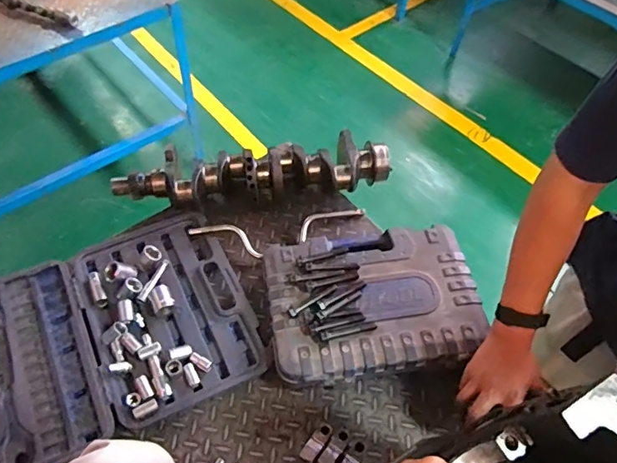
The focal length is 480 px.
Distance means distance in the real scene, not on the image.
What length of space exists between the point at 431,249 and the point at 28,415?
0.755 meters

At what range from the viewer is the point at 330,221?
41.39 inches

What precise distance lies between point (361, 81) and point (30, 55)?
1581mm

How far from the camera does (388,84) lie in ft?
8.129

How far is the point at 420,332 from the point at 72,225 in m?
1.501

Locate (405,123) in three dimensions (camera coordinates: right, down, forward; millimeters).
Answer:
(461, -513, 2410)

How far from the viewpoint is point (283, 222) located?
1057mm

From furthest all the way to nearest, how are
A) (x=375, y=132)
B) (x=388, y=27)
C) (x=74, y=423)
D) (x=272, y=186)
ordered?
(x=388, y=27) → (x=375, y=132) → (x=272, y=186) → (x=74, y=423)

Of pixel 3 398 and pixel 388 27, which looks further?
pixel 388 27

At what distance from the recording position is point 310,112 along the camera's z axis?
255.8cm

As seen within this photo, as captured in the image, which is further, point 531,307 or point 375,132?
point 375,132

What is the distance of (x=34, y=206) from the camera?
1.754 m

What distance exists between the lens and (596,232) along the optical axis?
0.785 metres

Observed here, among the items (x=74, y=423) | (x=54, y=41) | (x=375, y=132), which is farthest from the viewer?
(x=375, y=132)

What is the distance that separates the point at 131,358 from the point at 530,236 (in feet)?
2.151

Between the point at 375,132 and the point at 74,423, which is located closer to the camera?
the point at 74,423

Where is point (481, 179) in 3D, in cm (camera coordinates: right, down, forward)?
(73.6, -21.6, 214.9)

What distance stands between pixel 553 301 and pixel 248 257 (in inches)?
22.72

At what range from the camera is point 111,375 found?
781 millimetres

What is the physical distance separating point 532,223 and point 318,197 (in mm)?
490

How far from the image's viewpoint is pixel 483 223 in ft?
6.617

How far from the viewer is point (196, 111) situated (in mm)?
1826

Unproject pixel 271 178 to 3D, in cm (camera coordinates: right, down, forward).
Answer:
(-8.2, -10.8, 102.1)
